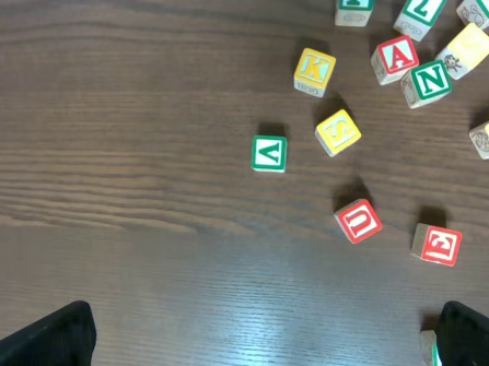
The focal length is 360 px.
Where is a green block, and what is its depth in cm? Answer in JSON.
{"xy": [270, 146], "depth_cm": 32.2}
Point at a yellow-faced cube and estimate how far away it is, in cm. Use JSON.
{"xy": [338, 134], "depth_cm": 31.6}
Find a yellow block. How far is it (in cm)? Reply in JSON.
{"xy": [472, 45], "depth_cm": 30.4}
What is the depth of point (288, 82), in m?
0.35
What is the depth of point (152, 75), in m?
0.36
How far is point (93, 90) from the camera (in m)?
0.37
